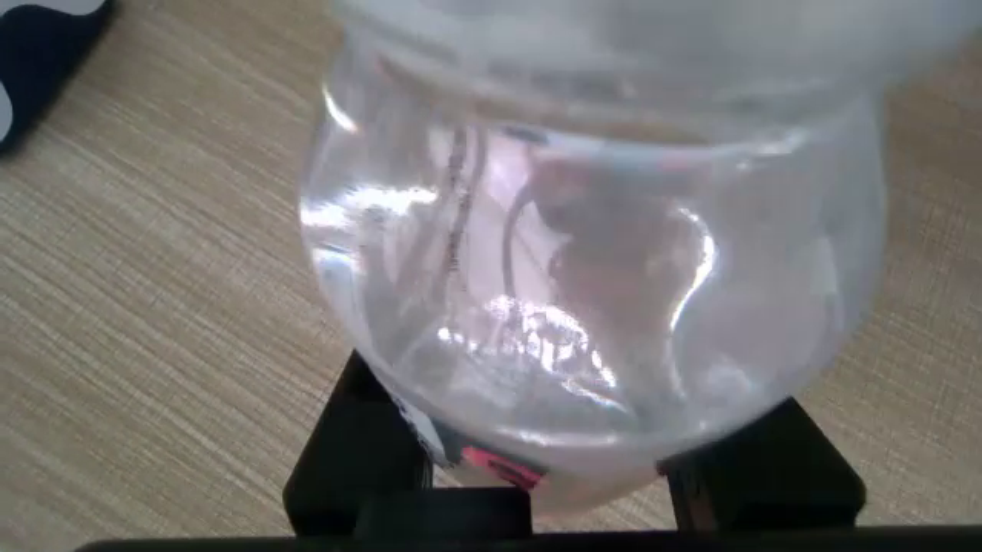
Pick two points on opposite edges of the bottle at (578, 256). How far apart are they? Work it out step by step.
Physical span ≈ 23.8 cm
Edges: (312, 256), (879, 256)
Span in pixels = 879 − 312 = 567 px
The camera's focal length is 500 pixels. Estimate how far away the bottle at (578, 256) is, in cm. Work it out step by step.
Depth = focal length × physical span ÷ span in pixels = 500 × 23.8 ÷ 567 = 21.0 cm
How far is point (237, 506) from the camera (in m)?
0.179
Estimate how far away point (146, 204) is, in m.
0.215
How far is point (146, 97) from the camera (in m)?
0.233
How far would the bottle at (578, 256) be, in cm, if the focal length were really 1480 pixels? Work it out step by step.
Depth = focal length × physical span ÷ span in pixels = 1480 × 23.8 ÷ 567 = 62.1 cm
